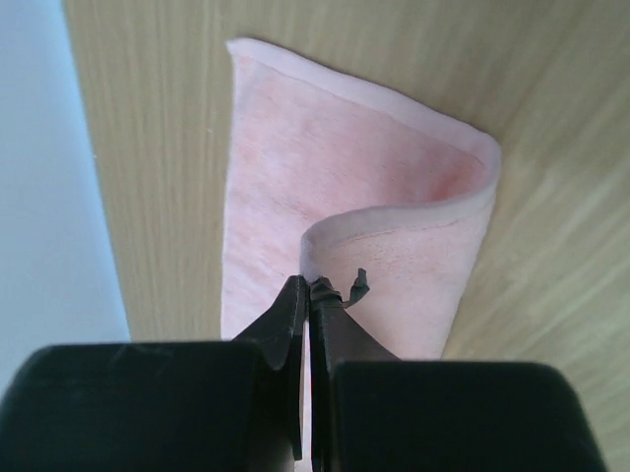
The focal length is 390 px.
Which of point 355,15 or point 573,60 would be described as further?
point 355,15

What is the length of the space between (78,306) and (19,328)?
9.3 cm

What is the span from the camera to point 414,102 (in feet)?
0.717

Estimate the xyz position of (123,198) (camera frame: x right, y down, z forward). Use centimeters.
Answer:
(-25.8, -5.0, 51.2)

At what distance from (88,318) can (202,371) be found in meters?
0.813

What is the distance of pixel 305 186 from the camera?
0.964ft

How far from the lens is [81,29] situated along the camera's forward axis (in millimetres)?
384

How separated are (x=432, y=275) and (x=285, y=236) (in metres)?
0.144

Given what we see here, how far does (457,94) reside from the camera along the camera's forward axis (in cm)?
20.3

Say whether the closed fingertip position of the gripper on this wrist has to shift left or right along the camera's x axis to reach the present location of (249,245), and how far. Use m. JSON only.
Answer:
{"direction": "left", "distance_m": 0.063}

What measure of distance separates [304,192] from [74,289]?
0.543 m

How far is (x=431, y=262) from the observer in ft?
0.753

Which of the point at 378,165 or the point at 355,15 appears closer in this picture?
the point at 355,15

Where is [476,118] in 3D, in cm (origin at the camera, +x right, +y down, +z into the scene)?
(8.5, -6.2, 20.3)

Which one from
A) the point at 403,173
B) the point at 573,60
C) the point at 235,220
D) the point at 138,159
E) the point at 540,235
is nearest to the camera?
the point at 573,60

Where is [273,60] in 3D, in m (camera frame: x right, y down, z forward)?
(-0.029, -0.117, 0.256)

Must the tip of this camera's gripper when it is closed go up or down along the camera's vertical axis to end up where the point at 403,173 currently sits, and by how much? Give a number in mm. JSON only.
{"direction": "up", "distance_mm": 57}

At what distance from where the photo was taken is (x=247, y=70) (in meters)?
0.275

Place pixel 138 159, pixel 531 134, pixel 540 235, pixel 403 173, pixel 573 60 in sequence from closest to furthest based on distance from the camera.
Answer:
pixel 573 60
pixel 531 134
pixel 540 235
pixel 403 173
pixel 138 159

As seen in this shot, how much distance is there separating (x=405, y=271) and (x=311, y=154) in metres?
0.106

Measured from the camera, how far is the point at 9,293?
547 millimetres

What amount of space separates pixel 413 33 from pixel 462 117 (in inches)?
2.00

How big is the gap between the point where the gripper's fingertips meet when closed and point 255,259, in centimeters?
24.5

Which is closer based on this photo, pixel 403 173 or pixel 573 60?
pixel 573 60

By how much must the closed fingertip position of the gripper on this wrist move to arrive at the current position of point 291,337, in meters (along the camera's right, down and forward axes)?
(-0.003, 0.004, -0.065)

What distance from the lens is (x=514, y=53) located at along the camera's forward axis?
0.179 m

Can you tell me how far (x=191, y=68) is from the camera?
1.033ft
